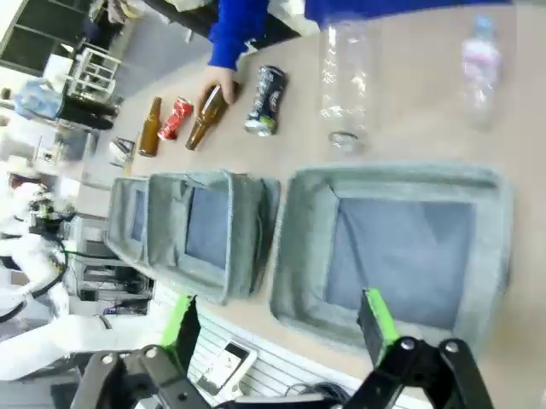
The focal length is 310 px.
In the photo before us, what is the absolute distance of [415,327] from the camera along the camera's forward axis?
1.137ft

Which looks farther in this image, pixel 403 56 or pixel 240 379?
pixel 240 379

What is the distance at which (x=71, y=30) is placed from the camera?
3.948 meters

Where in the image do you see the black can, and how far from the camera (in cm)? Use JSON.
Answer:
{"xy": [263, 100], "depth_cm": 54.3}

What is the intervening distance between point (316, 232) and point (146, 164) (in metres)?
0.701

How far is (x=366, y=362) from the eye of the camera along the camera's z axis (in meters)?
0.387

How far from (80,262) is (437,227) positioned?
2.281m

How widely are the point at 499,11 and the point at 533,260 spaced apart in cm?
37.0

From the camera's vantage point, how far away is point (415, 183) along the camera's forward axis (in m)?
0.375

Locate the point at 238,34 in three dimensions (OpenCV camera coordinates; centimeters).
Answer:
(-7.5, -37.7, 58.3)

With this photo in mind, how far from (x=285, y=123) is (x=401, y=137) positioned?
228 millimetres

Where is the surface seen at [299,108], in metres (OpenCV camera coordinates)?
(0.048, -0.185, 0.541)

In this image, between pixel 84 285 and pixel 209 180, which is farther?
pixel 84 285

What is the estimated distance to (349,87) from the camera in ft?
1.480

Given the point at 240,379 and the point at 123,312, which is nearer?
the point at 240,379

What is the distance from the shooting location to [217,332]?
801 millimetres

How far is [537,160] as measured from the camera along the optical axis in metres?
0.274

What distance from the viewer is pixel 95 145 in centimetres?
416.6
